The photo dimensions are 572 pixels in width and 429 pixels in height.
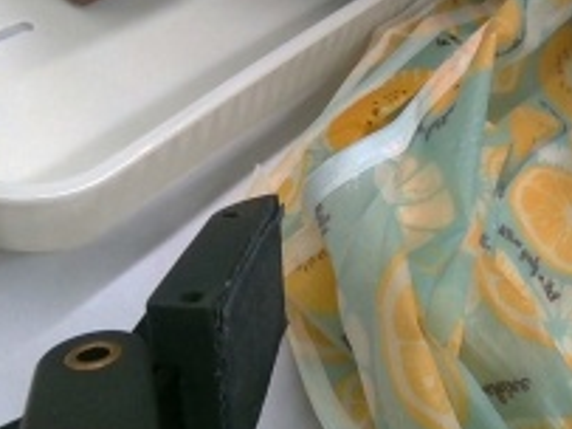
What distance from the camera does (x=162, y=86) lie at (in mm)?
210

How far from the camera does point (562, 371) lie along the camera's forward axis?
0.444 ft

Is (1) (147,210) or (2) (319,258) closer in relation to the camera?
(2) (319,258)

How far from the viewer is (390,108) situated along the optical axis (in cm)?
18.6

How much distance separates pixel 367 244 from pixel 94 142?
0.324 feet

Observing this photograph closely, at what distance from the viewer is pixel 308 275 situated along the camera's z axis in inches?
6.23

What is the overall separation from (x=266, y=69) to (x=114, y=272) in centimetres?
7.0

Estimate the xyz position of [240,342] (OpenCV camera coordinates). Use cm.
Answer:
(-0.6, 1.7, 8.0)

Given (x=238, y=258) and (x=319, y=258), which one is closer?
(x=238, y=258)

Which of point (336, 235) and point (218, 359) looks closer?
point (218, 359)

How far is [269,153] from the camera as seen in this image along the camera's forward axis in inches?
8.27

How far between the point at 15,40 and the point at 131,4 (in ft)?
0.132

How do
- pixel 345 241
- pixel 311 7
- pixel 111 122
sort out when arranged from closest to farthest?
pixel 345 241 < pixel 111 122 < pixel 311 7

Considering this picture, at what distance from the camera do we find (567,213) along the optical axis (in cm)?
23.4

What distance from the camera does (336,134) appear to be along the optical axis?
0.185m

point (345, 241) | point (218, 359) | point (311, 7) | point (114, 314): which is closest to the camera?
point (218, 359)

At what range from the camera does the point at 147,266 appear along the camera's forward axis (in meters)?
0.180

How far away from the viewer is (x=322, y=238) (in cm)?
14.6

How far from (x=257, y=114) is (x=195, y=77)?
0.103ft

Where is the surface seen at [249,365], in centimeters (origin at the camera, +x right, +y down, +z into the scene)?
(-0.5, 2.0, 8.3)

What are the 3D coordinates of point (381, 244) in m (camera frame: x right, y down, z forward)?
(0.021, 0.007, 0.133)

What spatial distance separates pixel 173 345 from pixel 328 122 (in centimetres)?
12.9

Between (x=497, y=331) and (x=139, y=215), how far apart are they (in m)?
0.107
